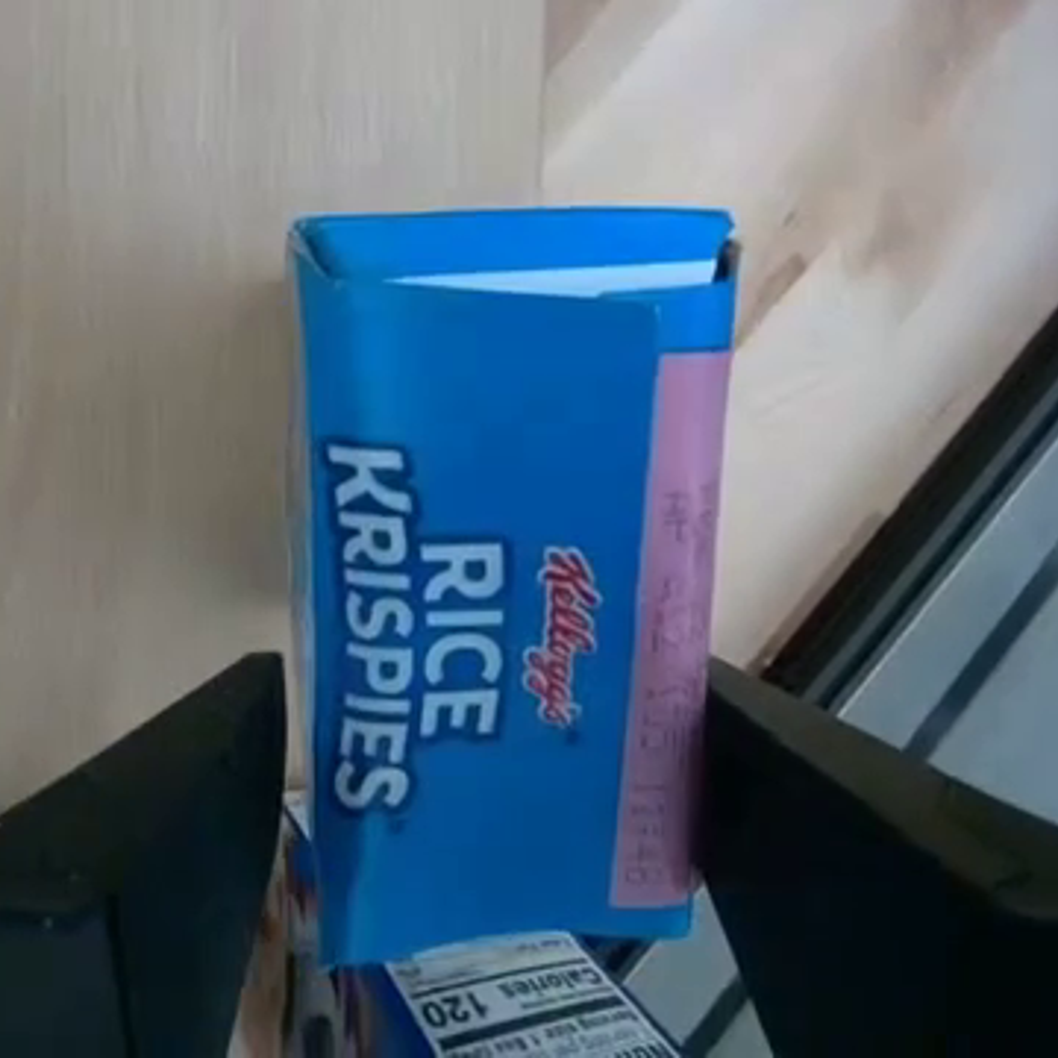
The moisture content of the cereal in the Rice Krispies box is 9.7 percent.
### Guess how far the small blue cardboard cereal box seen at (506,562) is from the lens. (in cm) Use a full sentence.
The distance between the lens and the small blue cardboard cereal box seen at (506,562) is 8.3cm.

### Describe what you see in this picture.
Two dark gripper fingers are on either side of a blue Kellogg's Rice Krispies box, with another package showing a nutrition label below it and a light wood surface behind.

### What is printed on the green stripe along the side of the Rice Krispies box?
The stripe is pink, not green, and it has faint stamped characters that are hard to read.

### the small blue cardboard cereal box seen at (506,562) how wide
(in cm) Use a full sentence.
Side to side, the width of the small blue cardboard cereal box seen at (506,562) is about 3.7cm.

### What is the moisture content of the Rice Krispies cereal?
9.7 percent

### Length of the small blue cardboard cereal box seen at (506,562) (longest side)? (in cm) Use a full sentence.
Based on the photo, the length of the small blue cardboard cereal box seen at (506,562) is estimated at 6.7cm.

